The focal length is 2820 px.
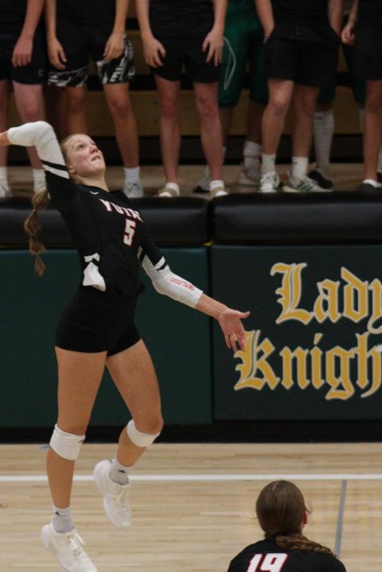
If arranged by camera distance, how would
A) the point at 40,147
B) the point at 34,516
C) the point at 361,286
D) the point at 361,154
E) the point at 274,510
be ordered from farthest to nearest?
the point at 361,154, the point at 361,286, the point at 34,516, the point at 40,147, the point at 274,510

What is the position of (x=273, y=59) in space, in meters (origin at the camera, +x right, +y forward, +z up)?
(0.56, 19.22, 1.54)

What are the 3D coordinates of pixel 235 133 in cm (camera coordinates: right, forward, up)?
(38, 2420, 131)

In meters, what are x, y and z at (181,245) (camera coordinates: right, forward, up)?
(-0.06, 18.65, 0.27)

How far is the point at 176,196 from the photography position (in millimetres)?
19377

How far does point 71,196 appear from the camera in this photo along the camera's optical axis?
12.1 m

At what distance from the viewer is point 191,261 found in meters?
18.6

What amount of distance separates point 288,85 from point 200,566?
20.0 feet

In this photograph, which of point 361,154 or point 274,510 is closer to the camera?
point 274,510

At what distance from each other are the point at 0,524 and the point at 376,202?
13.5ft

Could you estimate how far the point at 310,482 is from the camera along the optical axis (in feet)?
55.4

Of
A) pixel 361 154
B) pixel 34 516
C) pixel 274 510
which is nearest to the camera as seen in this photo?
pixel 274 510

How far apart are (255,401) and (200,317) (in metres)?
0.68

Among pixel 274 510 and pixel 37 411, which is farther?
pixel 37 411

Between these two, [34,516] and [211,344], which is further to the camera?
[211,344]

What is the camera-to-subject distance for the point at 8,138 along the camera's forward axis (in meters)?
11.6

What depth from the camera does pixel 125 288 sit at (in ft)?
40.0

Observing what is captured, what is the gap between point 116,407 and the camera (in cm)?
1896

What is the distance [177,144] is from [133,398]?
7.53 meters

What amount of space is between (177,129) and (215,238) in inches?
57.0

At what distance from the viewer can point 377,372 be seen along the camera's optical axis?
18641 mm

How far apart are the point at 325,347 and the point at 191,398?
98 cm

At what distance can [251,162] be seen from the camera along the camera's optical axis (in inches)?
836
